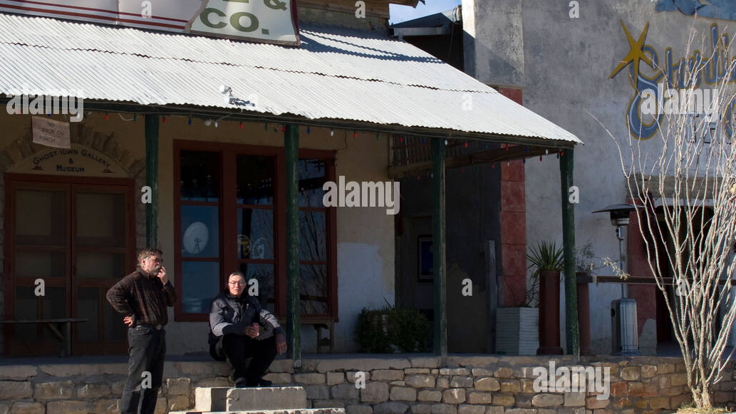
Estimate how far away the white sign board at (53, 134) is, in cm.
1029.7
